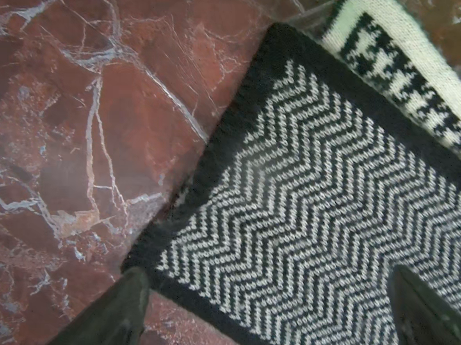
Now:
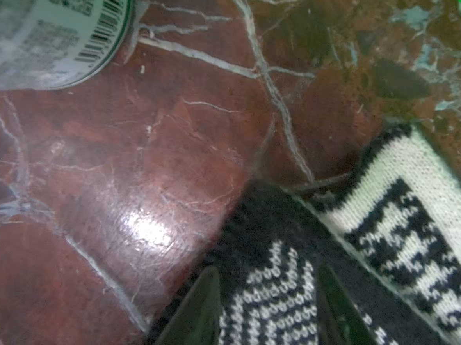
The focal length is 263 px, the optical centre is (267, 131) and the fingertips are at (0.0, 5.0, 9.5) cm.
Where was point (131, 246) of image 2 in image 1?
[189, 73]
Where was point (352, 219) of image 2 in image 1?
[339, 40]
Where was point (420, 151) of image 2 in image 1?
out of view
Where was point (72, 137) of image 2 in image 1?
out of view
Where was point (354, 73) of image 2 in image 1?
out of view
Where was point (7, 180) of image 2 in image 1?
[106, 34]
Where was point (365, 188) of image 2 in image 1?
[343, 20]
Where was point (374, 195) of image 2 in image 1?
[349, 23]
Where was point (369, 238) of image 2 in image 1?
[352, 54]
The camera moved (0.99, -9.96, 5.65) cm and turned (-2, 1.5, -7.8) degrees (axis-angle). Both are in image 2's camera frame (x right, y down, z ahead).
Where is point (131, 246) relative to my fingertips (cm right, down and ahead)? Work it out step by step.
Same point in image 1: (189, 73)
Lens distortion: small
Without the rotation = (189, 73) rotated by (2, -1.5, 7.8) degrees = (190, 52)
Disparity in y = 52 - 246 = -194 px
Pixels from centre = 52 - 131 = -79 px
Depth = (focal length * move down - pixels from centre * move ahead) / disparity = (263 * (-9.96) - (-79) * 5.65) / (-194) = (-2619.48 - (-446.35)) / (-194) = -2173.13 / (-194) = 11.2 cm
Right of the camera ≈ -5.8 cm
Down from the camera ≈ 4.6 cm
From the fingertips = (right, down, depth) - fingertips = (-5.8, 4.6, 11.2) - (0.0, 5.0, 9.5) = (-5.8, -0.4, 1.7) cm
Between the fingers? no
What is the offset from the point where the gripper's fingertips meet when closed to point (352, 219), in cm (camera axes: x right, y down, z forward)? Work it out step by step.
Same point in image 1: (339, 40)
Lens distortion: small, but non-square pixels can throw off triangulation
Depth by eye ≈ 11.5 cm
Right of the camera ≈ 3.7 cm
Down from the camera ≈ 3.6 cm
From the fingertips = (right, down, depth) - fingertips = (3.7, 3.6, 11.5) - (0.0, 5.0, 9.5) = (3.7, -1.4, 2.0) cm
Between the fingers? no
